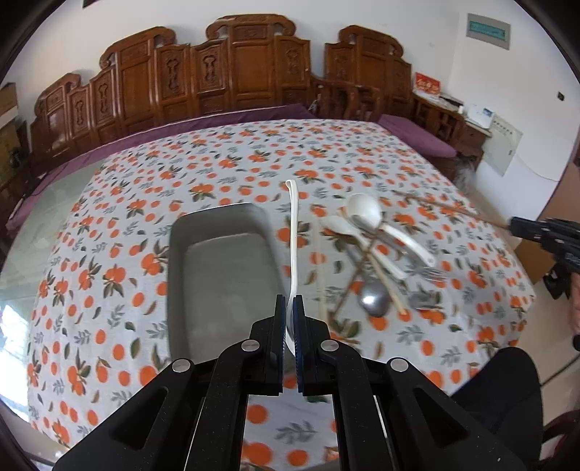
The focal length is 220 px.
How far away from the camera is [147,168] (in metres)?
0.455

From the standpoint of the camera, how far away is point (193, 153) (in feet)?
1.620

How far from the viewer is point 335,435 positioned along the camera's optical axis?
0.156 meters

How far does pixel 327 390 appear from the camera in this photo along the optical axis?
6.7cm

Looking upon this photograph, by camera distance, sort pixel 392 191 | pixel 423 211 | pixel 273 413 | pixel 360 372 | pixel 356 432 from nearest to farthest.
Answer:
pixel 356 432 < pixel 360 372 < pixel 273 413 < pixel 423 211 < pixel 392 191

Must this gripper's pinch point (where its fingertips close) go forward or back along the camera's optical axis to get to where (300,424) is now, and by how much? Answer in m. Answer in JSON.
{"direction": "forward", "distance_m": 0.035}

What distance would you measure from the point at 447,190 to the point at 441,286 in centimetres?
33.0

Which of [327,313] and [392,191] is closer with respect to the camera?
[327,313]

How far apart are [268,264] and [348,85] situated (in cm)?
84.5

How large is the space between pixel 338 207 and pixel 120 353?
1.296 feet

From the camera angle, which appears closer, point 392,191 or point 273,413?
point 273,413

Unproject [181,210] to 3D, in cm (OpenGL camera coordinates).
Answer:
(-18.7, 6.2, -35.1)

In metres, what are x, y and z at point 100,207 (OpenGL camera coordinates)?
(-0.420, 0.086, -0.357)

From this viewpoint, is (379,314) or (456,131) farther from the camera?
(456,131)

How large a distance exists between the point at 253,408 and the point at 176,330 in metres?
0.108

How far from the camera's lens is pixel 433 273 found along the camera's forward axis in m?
0.288

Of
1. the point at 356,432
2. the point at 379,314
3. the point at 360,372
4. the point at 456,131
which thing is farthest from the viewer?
the point at 456,131

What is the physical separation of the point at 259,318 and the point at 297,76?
137.9 centimetres

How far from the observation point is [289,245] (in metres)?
0.312

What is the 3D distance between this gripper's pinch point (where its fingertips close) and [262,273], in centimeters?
14.9

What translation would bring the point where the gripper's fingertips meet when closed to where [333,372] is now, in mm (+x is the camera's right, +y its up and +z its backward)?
(16, -10, 61)

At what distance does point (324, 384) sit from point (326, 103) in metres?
1.175

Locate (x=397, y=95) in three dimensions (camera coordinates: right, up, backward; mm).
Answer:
(790, 1108, -1211)

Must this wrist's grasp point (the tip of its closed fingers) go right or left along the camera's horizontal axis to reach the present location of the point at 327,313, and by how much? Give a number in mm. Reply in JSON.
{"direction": "right", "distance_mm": 43}

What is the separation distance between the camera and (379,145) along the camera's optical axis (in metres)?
0.575

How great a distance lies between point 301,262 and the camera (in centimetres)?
29.3

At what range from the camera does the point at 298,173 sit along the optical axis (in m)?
0.436
